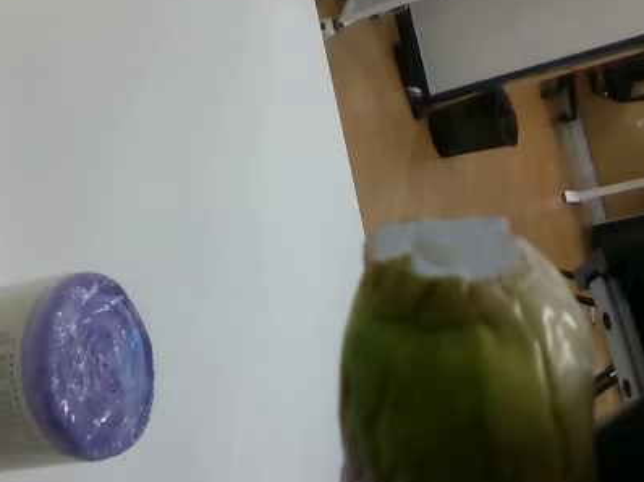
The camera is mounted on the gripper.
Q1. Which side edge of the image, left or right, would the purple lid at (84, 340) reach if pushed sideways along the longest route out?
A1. right

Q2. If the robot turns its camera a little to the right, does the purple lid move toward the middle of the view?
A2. no

